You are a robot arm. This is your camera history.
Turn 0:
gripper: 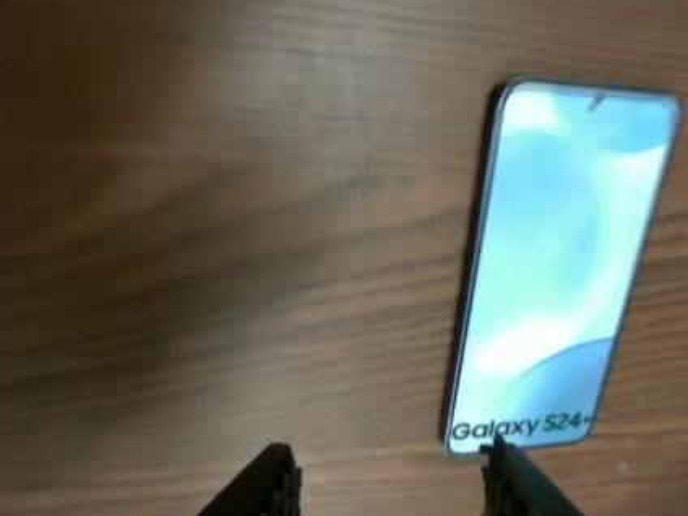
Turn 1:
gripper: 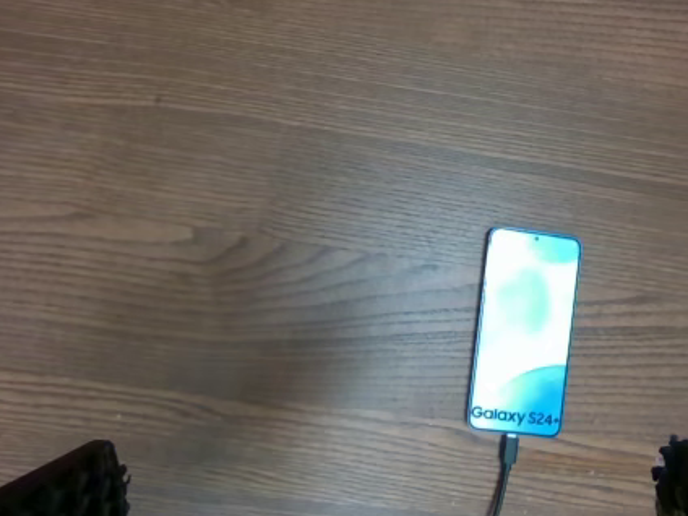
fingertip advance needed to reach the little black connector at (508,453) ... 9.5 inches.
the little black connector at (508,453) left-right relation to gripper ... Right.
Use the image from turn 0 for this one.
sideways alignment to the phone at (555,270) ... 2.8 inches right.
